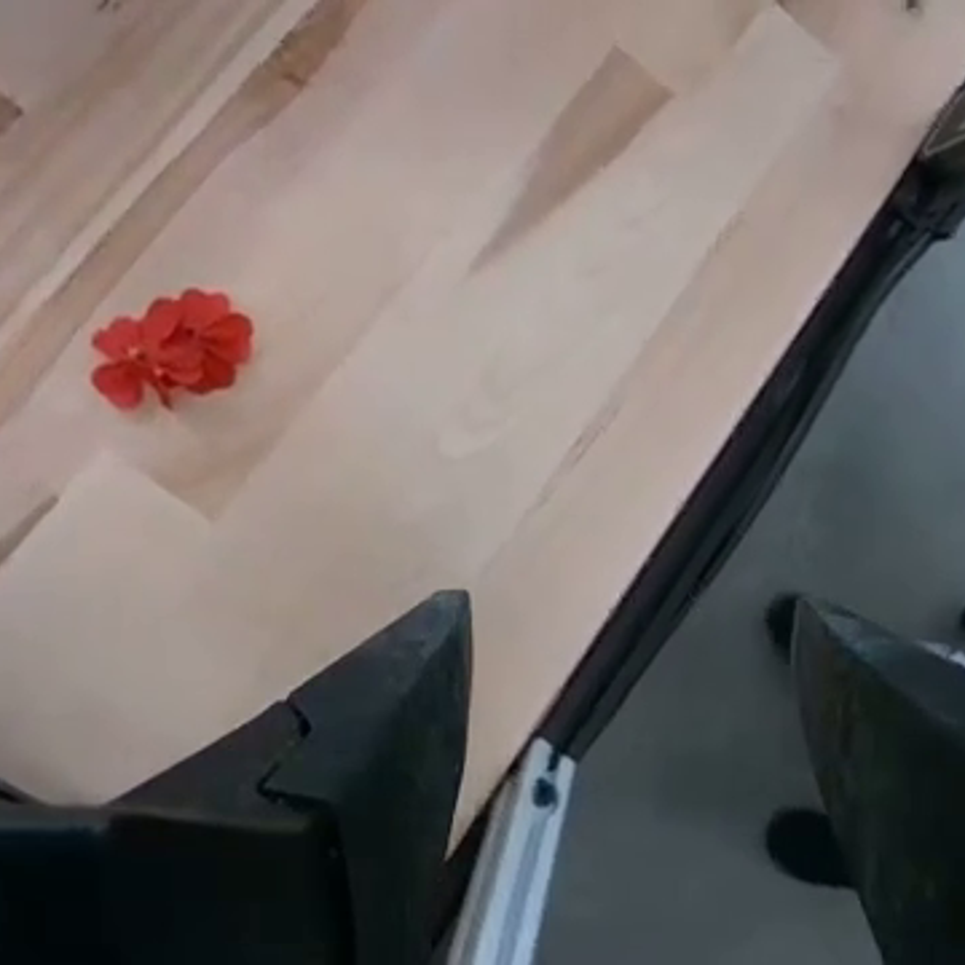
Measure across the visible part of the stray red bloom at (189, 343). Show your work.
True span ≈ 5.4 cm
Endpoints: (93, 375), (250, 323)
Span in the image = √((250 - 93)² + (375 - 323)²) = 165 px
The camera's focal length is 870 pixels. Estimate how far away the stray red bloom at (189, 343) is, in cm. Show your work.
Distance from the camera = focal length × true span / span in the image = 870 × 5.4 / 165 = 28.5 cm
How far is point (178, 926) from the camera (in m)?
0.042
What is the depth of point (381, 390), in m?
0.322
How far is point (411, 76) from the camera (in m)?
0.328
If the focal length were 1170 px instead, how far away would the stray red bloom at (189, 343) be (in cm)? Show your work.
Distance from the camera = focal length × true span / span in the image = 1170 × 5.4 / 165 = 38.3 cm
